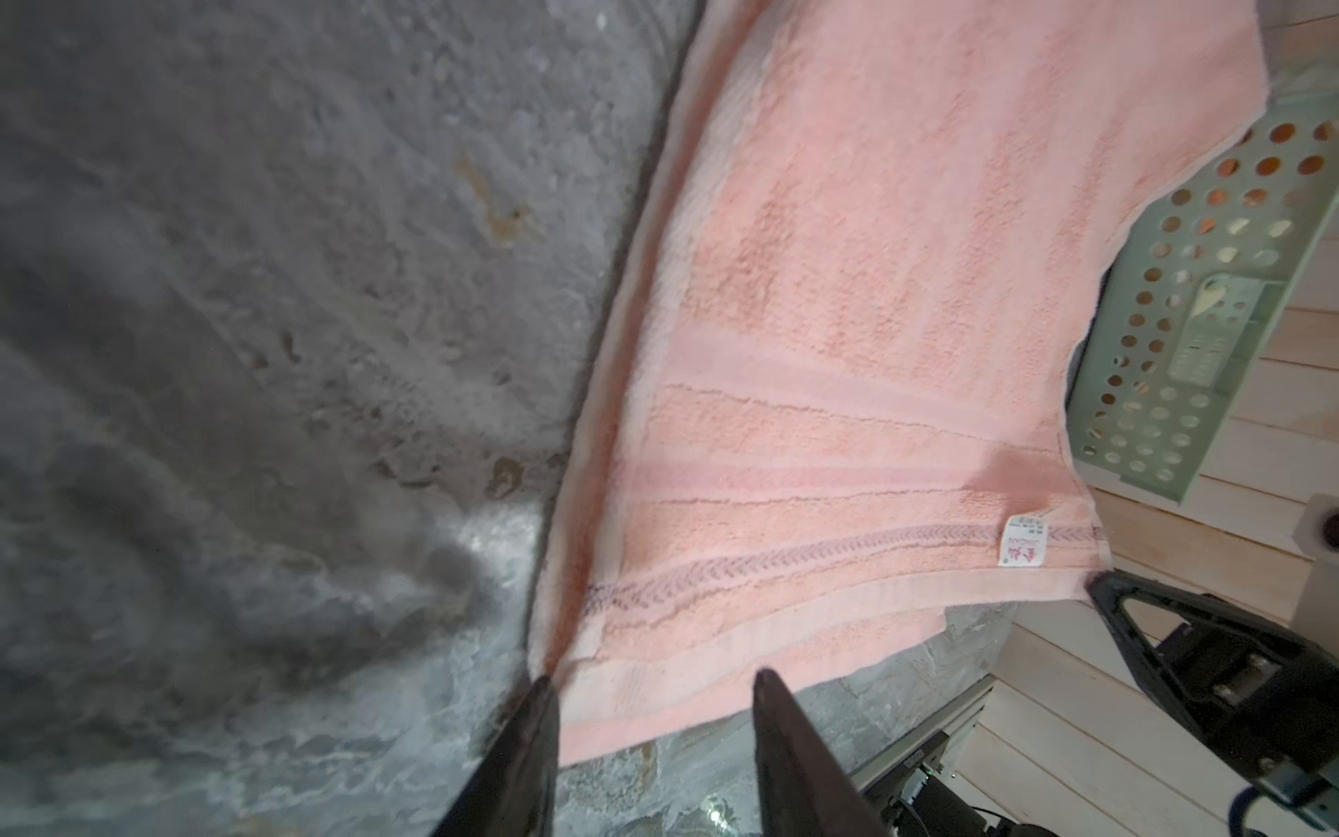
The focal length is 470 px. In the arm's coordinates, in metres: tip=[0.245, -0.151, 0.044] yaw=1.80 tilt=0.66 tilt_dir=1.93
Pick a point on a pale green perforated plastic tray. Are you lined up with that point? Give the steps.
Pale green perforated plastic tray: at (1151, 405)
Spot straight below the gripper: (591, 629)
Error right in the image ≈ 0.437 m
Error up in the image ≈ -0.029 m (as if seen from straight overhead; perspective puts the point's pixel above the landing spot)
Image right, in the arm's axes = (cos(yaw), sin(yaw)) = (cos(1.80), sin(1.80)) = (-0.227, 0.974)
Image up, in the arm's axes = (-sin(yaw), cos(yaw)) = (-0.974, -0.227)
Move = error right × image right + error up × image up = 0.437 × (-0.227, 0.974) + (-0.029) × (-0.974, -0.227) = (-0.071, 0.432) m
Target = tip + move = (0.245, -0.151) + (-0.071, 0.432) = (0.174, 0.281) m
Distance to move = √((-0.071)² + 0.432²) = 0.438 m
Lined up (within 0.02 m)? 0.438 ≥ 0.02, so no
